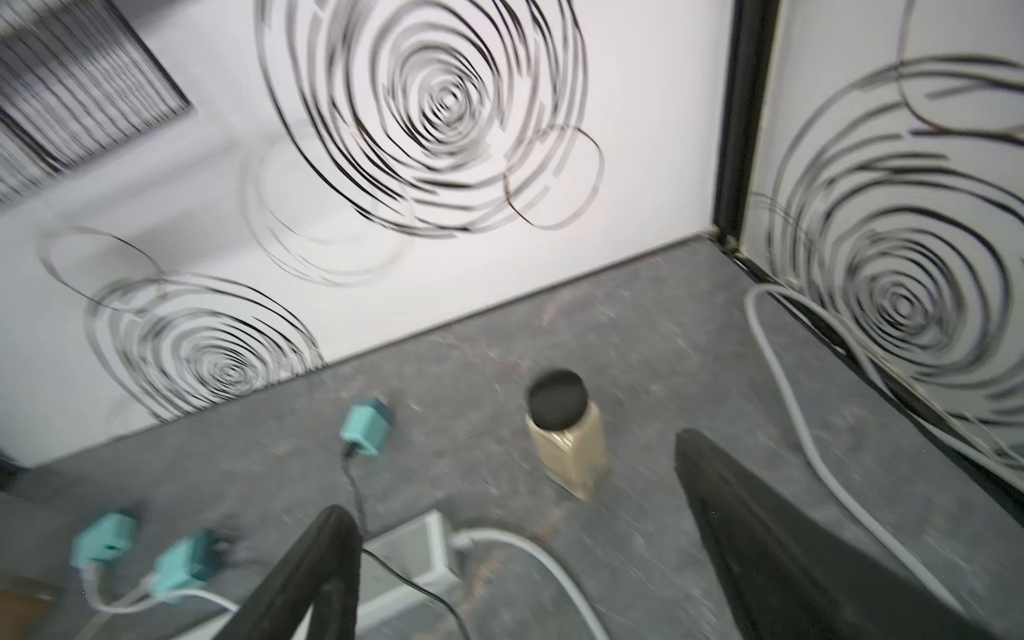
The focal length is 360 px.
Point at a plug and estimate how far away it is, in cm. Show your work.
Location: (371, 418)
Edge pixels: (345, 421), (386, 437)
Size in pixels = sqrt((386 - 345)^2 + (437 - 421)^2) = 44 px
Real size ≈ 4.8 cm
Distance = focal length * real size / size in pixels = 360 * 4.8 / 44 = 39.3 cm
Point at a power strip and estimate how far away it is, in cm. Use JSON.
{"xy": [414, 550], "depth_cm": 27.8}
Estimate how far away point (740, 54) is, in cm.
37.1
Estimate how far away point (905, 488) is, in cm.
25.9
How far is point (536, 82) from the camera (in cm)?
39.5
